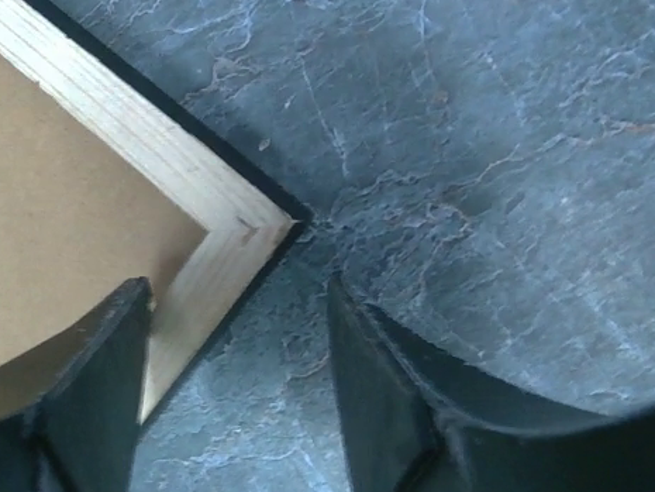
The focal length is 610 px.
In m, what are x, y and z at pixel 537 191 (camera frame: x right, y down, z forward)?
(0.047, -0.013, 0.145)

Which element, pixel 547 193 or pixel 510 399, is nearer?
pixel 510 399

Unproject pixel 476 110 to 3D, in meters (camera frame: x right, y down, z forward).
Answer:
(0.034, -0.031, 0.145)

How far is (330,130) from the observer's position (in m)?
0.152

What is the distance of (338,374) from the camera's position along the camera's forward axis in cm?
13.4

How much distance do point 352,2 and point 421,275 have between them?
0.224 ft

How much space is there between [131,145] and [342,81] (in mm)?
55

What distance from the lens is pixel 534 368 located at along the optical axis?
5.91 inches

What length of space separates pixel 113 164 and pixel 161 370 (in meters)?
0.056

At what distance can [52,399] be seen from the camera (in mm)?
73

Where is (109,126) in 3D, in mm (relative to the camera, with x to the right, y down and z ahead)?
(-55, -30, 147)

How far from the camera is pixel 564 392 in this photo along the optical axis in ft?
0.491

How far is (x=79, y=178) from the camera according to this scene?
0.520ft

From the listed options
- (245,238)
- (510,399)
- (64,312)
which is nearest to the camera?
(510,399)

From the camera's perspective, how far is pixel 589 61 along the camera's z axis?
14.0cm

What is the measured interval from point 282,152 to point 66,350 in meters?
0.080

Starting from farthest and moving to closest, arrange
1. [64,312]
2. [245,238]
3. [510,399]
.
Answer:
[64,312] > [245,238] > [510,399]

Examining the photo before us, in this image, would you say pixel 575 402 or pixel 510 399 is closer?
pixel 510 399

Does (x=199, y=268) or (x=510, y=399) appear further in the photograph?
(x=199, y=268)

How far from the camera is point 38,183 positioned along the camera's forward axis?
0.161m

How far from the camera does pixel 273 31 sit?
0.152m

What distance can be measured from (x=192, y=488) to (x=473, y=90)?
5.11 inches

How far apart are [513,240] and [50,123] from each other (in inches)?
4.87
